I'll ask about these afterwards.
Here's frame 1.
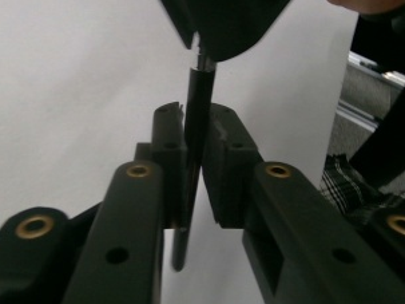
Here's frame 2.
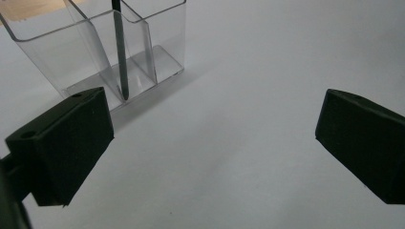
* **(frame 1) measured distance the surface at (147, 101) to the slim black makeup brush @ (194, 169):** 130 mm
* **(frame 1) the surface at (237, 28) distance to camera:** 70 mm
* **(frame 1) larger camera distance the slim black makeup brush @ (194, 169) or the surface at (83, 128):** the surface at (83, 128)
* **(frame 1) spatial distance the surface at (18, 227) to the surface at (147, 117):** 160 mm
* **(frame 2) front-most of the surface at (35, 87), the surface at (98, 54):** the surface at (98, 54)
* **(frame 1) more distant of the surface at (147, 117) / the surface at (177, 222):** the surface at (147, 117)
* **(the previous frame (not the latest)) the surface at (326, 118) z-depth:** 266 mm
